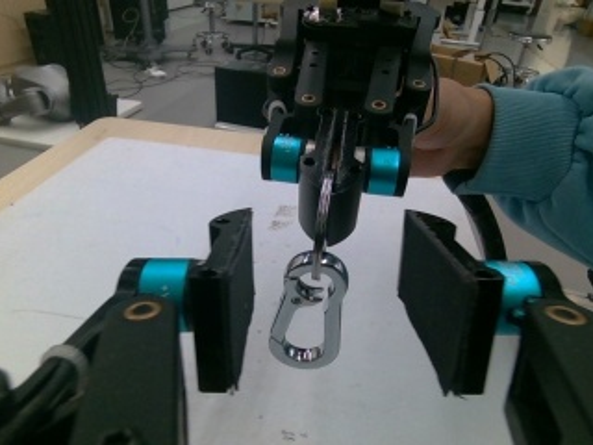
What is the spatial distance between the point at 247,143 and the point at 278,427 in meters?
0.469

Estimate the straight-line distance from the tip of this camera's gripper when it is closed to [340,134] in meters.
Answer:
0.044

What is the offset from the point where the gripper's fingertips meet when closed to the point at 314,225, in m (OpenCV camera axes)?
(-0.003, -0.005, 0.010)

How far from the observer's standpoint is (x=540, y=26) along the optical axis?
4.065 m

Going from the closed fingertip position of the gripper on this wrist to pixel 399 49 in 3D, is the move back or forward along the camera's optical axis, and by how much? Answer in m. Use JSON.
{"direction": "forward", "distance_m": 0.056}

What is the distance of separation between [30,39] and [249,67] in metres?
1.767

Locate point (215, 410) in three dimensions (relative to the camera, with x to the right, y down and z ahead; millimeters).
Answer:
(-53, 122, 260)

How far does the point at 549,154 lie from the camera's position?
0.845 ft

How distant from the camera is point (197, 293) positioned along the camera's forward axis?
0.075 metres

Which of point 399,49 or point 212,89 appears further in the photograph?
point 212,89

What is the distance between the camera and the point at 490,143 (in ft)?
0.847

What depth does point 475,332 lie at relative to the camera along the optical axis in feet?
0.232

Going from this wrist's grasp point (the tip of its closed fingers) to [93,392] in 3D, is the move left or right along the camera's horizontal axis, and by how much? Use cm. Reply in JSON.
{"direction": "left", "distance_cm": 3.4}

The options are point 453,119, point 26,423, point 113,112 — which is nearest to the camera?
point 26,423

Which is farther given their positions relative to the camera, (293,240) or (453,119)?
(293,240)

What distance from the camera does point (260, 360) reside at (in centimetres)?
29.5

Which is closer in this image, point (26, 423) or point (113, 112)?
point (26, 423)

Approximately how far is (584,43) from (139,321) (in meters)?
5.488

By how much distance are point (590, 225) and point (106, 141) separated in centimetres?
57.5

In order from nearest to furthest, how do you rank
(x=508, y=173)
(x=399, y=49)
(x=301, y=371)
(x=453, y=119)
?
(x=399, y=49), (x=453, y=119), (x=508, y=173), (x=301, y=371)

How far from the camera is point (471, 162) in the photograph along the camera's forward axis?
0.885 feet

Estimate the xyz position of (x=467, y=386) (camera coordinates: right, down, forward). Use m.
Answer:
(0.032, 0.030, 0.075)

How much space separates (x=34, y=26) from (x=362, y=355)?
10.570 feet

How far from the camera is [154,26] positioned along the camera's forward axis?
11.425 ft

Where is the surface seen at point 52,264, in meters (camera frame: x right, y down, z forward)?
(-0.222, 0.038, 0.359)

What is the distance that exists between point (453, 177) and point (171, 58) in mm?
3693

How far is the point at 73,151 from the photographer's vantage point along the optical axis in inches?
22.91
